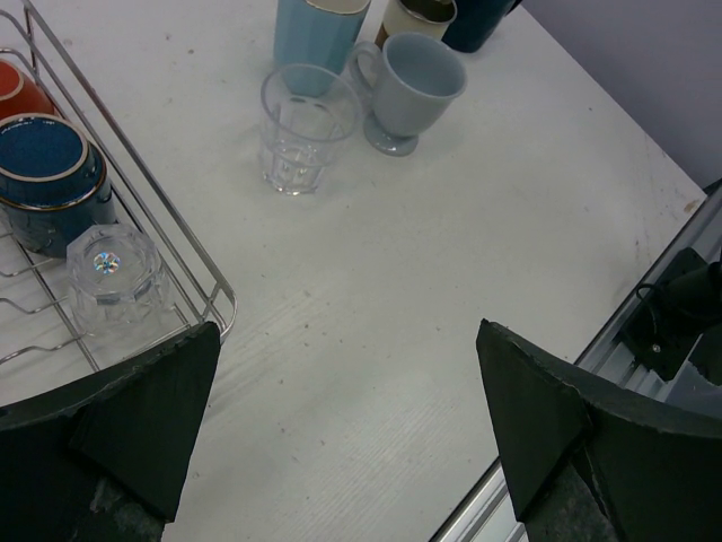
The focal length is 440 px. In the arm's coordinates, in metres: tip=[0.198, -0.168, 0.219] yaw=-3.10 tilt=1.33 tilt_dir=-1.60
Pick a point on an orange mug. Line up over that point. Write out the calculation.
Orange mug: at (20, 96)
Spot straight below the gripper: (269, 431)
Error right in the image ≈ -0.191 m
Error up in the image ≈ 0.191 m
Image right, in the arm's axes = (cos(yaw), sin(yaw)) = (cos(-3.10), sin(-3.10)) = (-0.999, -0.042)
Image up, in the arm's axes = (-sin(yaw), cos(yaw)) = (0.042, -0.999)
Move = error right × image right + error up × image up = -0.191 × (-0.999, -0.042) + 0.191 × (0.042, -0.999) = (0.199, -0.183) m
New position = tip + move = (0.198, -0.168) + (0.199, -0.183) = (0.397, -0.351) m
Length of the move = √(0.199² + (-0.183)²) = 0.270 m
Lined up already (within 0.02 m)? 0.270 ≥ 0.02, so no
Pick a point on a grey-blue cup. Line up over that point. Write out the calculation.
Grey-blue cup: at (422, 76)
Spot straight below the gripper: (269, 431)
Error right in the image ≈ 0.112 m
Error up in the image ≈ 0.341 m
Image right, in the arm's axes = (cos(yaw), sin(yaw)) = (cos(-3.10), sin(-3.10)) = (-0.999, -0.042)
Image up, in the arm's axes = (-sin(yaw), cos(yaw)) = (0.042, -0.999)
Move = error right × image right + error up × image up = 0.112 × (-0.999, -0.042) + 0.341 × (0.042, -0.999) = (-0.098, -0.345) m
New position = tip + move = (0.198, -0.168) + (-0.098, -0.345) = (0.100, -0.513) m
Length of the move = √((-0.098)² + (-0.345)²) = 0.359 m
Lined up already (within 0.02 m)? 0.359 ≥ 0.02, so no
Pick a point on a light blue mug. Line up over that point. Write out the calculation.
Light blue mug: at (317, 31)
Spot straight below the gripper: (269, 431)
Error right in the image ≈ -0.003 m
Error up in the image ≈ 0.322 m
Image right, in the arm's axes = (cos(yaw), sin(yaw)) = (cos(-3.10), sin(-3.10)) = (-0.999, -0.042)
Image up, in the arm's axes = (-sin(yaw), cos(yaw)) = (0.042, -0.999)
Move = error right × image right + error up × image up = -0.003 × (-0.999, -0.042) + 0.322 × (0.042, -0.999) = (0.017, -0.322) m
New position = tip + move = (0.198, -0.168) + (0.017, -0.322) = (0.215, -0.490) m
Length of the move = √(0.017² + (-0.322)²) = 0.322 m
Lined up already (within 0.02 m)? 0.322 ≥ 0.02, so no
